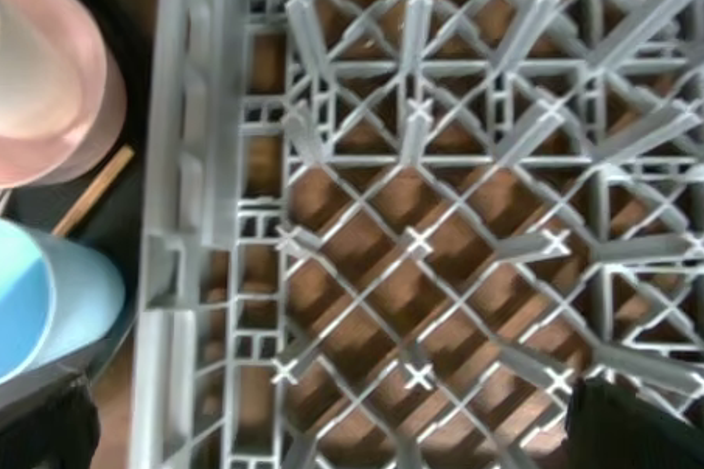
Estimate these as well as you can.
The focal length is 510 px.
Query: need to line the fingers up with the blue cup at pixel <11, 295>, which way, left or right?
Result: Left.
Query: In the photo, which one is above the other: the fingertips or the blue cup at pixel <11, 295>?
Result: The blue cup at pixel <11, 295>.
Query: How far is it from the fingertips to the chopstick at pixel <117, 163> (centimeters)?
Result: Approx. 25.5 centimeters.
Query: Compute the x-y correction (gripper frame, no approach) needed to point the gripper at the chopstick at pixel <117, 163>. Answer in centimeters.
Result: Left: 13.2 centimeters and down: 2.5 centimeters.
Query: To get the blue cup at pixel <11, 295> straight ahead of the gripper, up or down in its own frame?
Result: Down.
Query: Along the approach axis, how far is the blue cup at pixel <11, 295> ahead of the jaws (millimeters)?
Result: Approx. 166 millimeters.
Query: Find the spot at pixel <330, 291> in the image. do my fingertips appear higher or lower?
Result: Lower.
